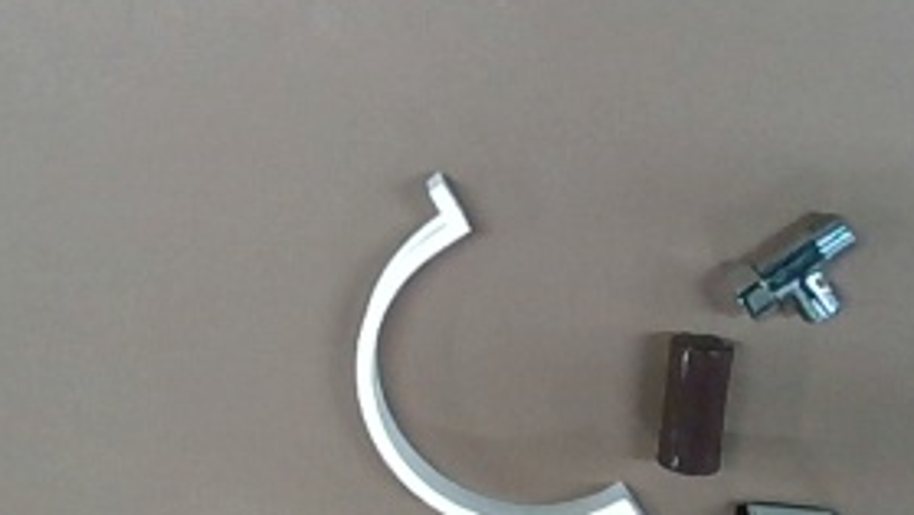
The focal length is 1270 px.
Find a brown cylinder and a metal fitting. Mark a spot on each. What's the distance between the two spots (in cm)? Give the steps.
Brown cylinder: pixel (696, 398), depth ~ 58.2 cm
Metal fitting: pixel (797, 273), depth ~ 57.2 cm
Difference across the image ~ 7.2 cm
Depth difference = 58.2 - 57.2 = 1.0 cm
Distance = sqrt(difference across the image**2 + depth difference**2) = sqrt(7.2**2 + 1.0**2) = 7.3 cm
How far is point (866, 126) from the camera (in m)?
0.577
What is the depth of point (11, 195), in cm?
61.3
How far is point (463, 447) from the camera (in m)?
0.622
